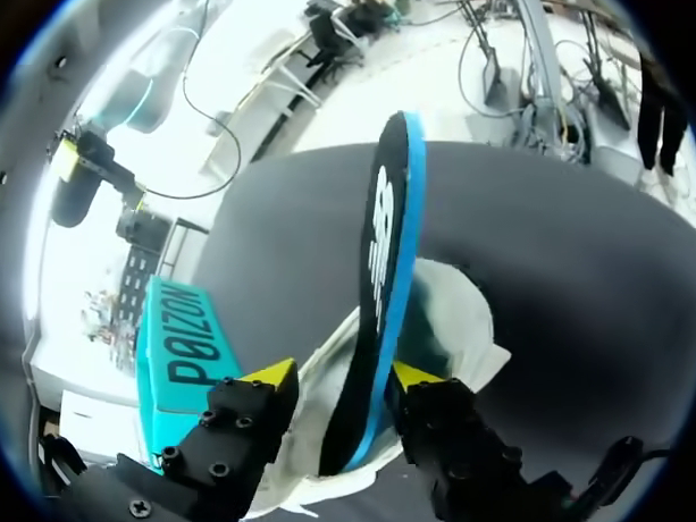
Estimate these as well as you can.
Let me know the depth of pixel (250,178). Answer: about 0.595 meters
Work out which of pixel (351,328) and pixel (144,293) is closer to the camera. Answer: pixel (351,328)
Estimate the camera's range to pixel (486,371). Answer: about 0.139 meters
